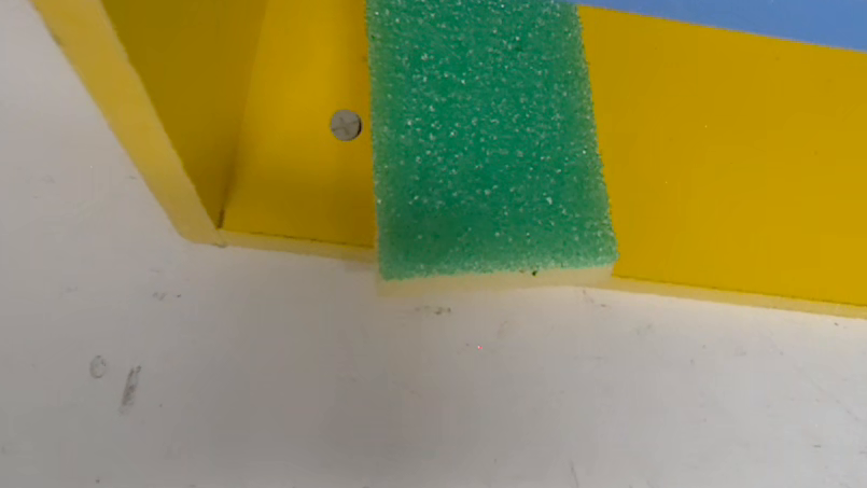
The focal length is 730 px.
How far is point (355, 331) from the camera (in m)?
0.216
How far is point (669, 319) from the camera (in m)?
0.231
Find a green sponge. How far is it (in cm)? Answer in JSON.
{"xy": [488, 128], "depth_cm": 21.2}
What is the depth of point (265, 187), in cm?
21.6
